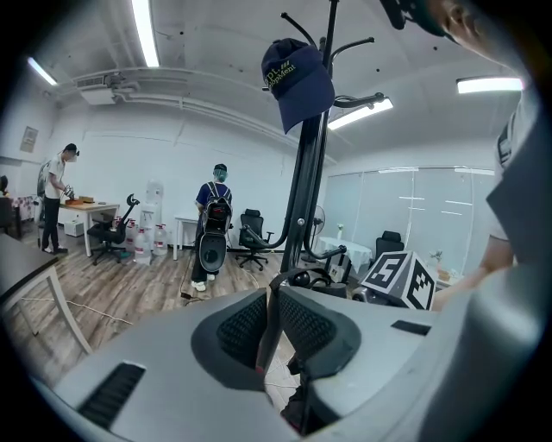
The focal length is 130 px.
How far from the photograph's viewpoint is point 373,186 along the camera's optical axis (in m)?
2.491

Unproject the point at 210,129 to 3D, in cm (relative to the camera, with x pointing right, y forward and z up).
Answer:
(-140.0, 227.2, 196.6)

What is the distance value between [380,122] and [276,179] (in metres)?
2.846

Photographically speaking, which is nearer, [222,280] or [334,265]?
[222,280]

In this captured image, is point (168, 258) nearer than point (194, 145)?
Yes

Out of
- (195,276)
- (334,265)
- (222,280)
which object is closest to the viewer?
(195,276)

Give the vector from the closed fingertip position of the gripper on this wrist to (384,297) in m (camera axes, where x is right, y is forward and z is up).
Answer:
(0.115, 0.000, -0.035)

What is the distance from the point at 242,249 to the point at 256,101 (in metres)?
3.242

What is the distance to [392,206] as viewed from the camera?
82.69 inches

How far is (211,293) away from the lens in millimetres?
1388

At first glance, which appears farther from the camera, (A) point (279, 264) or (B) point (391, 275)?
(A) point (279, 264)

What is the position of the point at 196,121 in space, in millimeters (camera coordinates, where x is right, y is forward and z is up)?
(-1698, 2097, 2113)

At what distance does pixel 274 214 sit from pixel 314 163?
296.9 cm

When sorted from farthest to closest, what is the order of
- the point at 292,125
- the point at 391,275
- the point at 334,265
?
the point at 334,265 → the point at 292,125 → the point at 391,275

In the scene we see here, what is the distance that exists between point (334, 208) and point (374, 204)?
104.8 centimetres

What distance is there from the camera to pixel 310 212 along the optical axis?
0.772 ft

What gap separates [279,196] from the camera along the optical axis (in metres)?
3.199

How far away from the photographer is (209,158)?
237.1cm

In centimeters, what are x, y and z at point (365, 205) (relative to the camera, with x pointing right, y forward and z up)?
(201.5, 260.0, 33.5)

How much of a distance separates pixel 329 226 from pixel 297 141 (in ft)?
7.536

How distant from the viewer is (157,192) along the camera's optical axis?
6.320ft

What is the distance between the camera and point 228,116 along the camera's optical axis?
6.752ft

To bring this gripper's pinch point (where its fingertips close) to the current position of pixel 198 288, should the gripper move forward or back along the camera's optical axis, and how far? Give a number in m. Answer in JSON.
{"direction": "forward", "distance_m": 1.251}

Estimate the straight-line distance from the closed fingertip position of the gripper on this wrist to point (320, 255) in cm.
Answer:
18.7

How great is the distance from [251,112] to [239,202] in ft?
6.418

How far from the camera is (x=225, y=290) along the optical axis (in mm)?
1527

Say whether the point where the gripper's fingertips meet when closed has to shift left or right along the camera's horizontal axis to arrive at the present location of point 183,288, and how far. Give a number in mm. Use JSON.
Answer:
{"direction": "left", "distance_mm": 1168}
